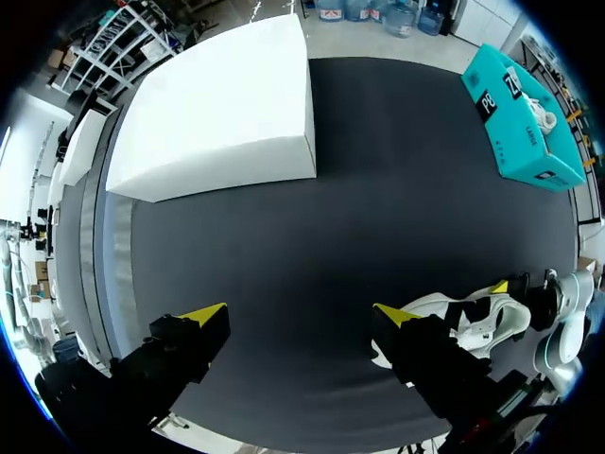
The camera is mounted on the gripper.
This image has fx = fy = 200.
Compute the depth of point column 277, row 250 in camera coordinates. About 31.3 cm.
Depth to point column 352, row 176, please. Close to 30.1 cm.
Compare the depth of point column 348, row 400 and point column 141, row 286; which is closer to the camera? It looks like point column 348, row 400 is nearer.
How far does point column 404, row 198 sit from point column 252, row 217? It's about 24.8 cm.
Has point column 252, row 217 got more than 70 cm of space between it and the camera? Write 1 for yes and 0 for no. 0
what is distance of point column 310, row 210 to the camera I'd say 30.9 cm.
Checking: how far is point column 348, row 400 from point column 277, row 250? Roughly 32.2 cm in a straight line.
